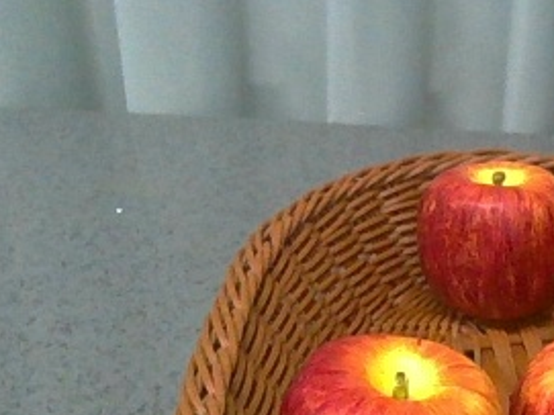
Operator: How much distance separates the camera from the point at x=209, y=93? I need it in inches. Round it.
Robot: 27 in from the camera.
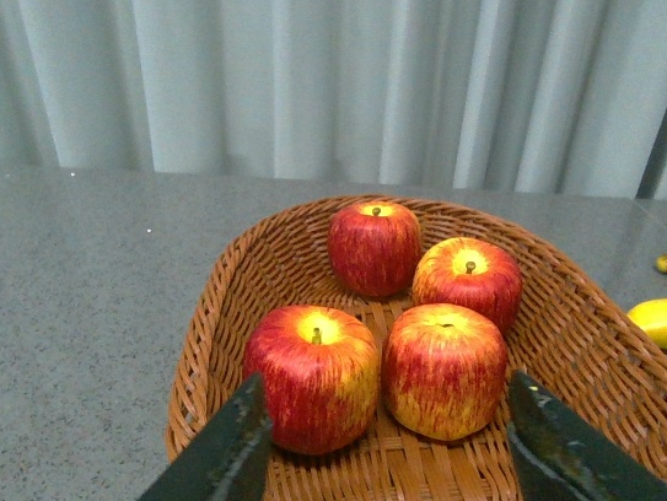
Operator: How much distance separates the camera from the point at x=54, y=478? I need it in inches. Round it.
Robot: 10 in from the camera.
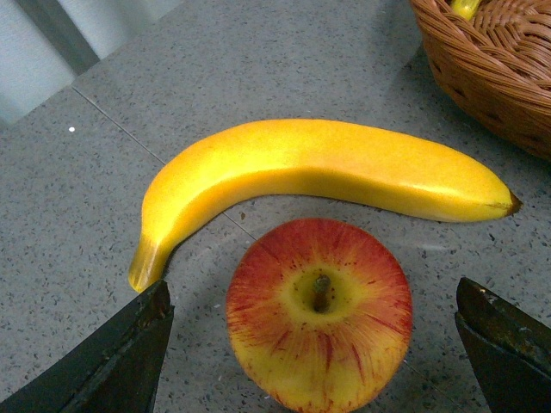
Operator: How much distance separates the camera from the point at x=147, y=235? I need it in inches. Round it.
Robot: 7 in from the camera.
